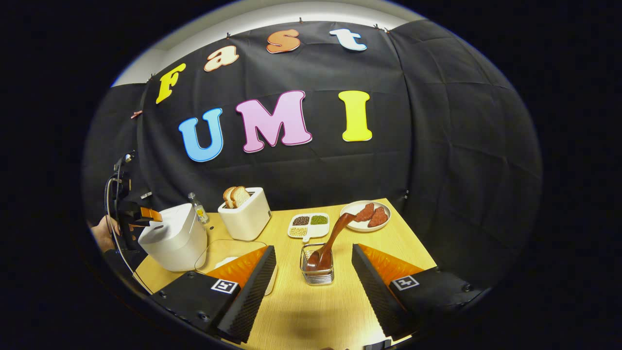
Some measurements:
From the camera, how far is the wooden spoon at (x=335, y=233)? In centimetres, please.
32.4

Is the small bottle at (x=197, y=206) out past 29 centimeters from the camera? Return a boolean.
true

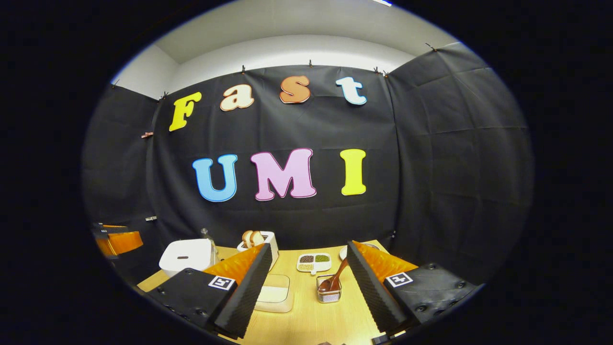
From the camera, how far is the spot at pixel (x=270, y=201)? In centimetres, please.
86.5

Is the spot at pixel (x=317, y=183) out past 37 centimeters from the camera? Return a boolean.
true

